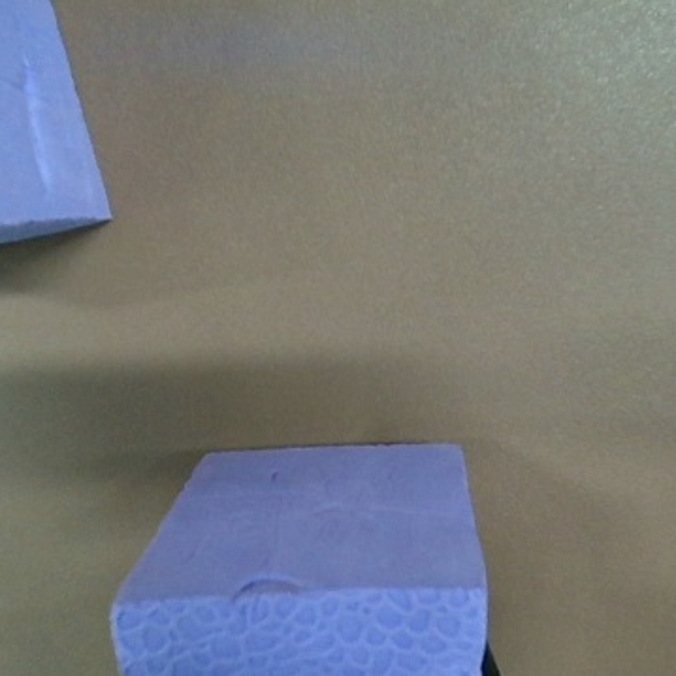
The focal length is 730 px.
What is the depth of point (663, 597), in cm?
18.5
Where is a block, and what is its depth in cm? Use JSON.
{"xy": [300, 614], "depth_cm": 11.0}
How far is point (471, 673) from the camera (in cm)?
11.1
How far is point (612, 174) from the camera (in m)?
0.163
